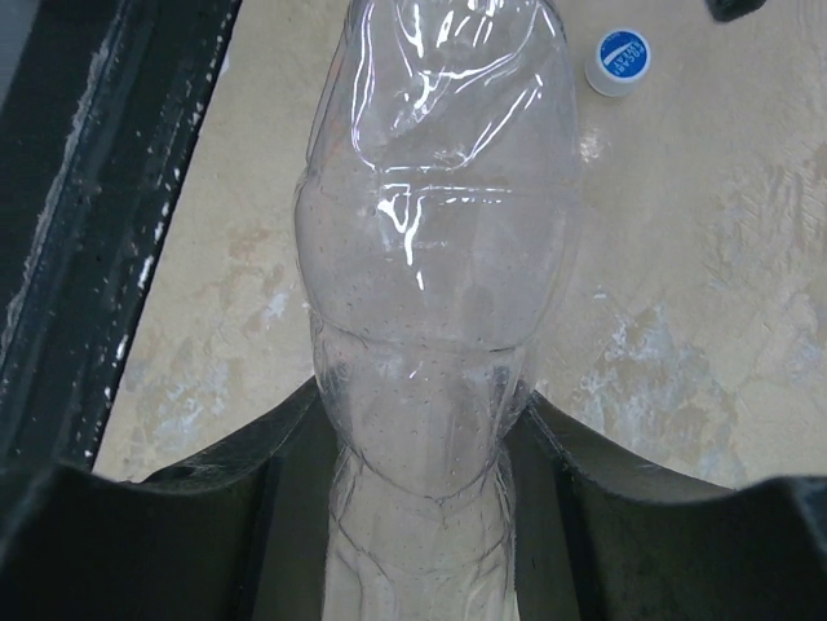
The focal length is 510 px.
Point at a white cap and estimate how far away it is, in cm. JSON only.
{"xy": [618, 64], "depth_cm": 26.1}
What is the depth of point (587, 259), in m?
0.267
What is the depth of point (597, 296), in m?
0.264
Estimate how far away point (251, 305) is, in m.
0.274
